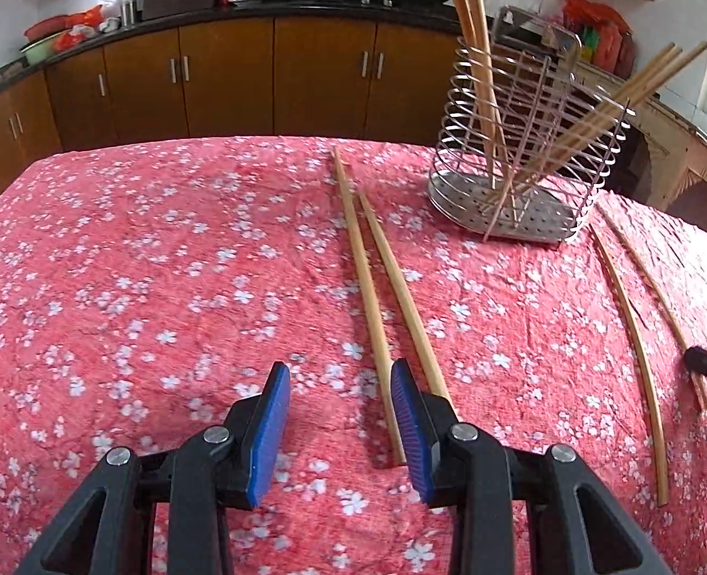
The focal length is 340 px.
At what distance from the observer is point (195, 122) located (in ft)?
3.850

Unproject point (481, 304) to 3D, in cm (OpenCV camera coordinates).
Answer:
(7.5, 1.0, 18.9)

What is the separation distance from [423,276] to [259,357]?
10.6 centimetres

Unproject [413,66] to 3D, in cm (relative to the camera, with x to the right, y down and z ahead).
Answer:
(23.8, -84.2, 107.7)

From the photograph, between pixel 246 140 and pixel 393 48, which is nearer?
pixel 246 140

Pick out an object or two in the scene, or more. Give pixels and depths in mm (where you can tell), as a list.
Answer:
- wire utensil holder (522,148)
- pink flowered tablecloth (124,285): 167 mm

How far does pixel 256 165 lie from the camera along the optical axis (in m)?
0.267

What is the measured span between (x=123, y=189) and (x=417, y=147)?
0.287m

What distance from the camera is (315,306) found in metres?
0.174

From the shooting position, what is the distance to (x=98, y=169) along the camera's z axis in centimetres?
25.5

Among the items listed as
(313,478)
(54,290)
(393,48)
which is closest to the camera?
(313,478)

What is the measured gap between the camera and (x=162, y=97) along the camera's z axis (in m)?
1.058

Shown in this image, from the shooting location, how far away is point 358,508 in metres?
0.110

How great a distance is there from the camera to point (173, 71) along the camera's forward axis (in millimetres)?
984

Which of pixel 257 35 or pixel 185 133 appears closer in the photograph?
pixel 257 35

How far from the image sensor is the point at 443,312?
0.182 metres

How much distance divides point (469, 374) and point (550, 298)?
3.65 inches
